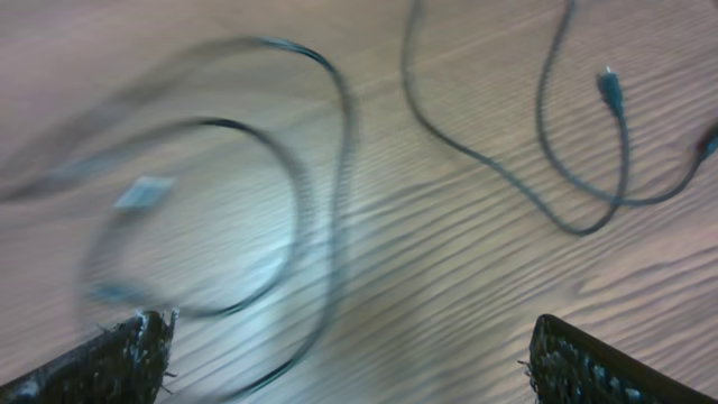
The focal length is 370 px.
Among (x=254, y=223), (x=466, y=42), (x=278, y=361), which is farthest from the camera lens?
(x=466, y=42)

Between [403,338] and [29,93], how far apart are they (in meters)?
0.355

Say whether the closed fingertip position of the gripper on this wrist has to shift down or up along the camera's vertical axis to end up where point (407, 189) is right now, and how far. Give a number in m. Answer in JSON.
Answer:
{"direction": "up", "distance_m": 0.043}

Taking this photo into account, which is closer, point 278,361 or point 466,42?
point 278,361

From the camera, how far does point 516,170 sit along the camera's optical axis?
0.296m

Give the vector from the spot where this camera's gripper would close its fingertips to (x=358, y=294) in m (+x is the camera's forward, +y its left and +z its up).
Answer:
(0.175, -0.002, -0.035)

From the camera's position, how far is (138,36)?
308mm

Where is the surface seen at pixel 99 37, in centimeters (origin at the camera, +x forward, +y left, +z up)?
(30.6, 21.8, 13.8)

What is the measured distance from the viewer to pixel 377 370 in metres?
0.259

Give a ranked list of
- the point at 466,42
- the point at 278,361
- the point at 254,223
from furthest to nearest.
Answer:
the point at 466,42
the point at 254,223
the point at 278,361

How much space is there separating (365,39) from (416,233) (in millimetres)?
173

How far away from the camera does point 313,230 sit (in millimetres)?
279

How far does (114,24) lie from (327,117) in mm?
202

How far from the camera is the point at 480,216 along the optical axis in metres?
0.286

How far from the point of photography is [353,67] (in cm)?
30.9

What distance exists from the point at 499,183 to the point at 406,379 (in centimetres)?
16.6

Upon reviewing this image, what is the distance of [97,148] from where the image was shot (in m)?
0.286

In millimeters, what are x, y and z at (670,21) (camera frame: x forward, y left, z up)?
(332, -289, 164)

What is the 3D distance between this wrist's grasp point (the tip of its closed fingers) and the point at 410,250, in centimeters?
18.8

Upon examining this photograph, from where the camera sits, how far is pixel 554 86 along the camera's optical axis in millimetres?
313

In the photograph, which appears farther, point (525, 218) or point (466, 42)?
point (466, 42)

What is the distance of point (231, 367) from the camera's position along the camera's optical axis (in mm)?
256

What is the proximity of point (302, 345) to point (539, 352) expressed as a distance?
20.0 cm

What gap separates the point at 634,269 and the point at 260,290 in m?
0.288

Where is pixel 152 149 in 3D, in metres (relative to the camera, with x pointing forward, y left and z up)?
(0.287, 0.162, 0.040)

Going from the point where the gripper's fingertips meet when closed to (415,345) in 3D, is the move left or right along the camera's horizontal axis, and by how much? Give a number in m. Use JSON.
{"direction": "right", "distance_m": 0.044}

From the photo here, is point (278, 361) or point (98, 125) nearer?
point (278, 361)
